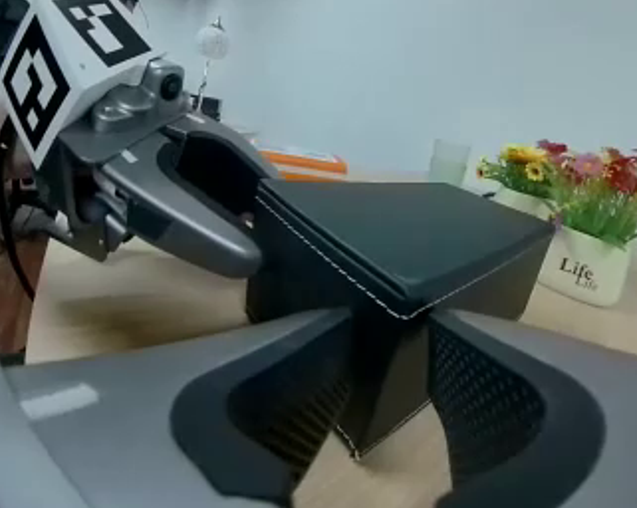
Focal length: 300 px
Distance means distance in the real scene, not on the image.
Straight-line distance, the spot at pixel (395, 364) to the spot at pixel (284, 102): 201.7 cm.
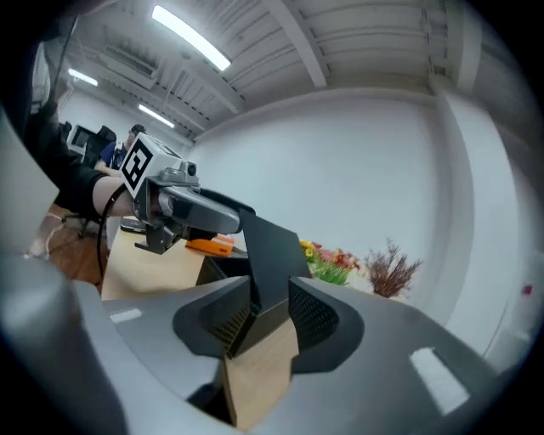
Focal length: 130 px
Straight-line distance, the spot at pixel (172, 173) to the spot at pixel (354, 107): 168.2 cm.
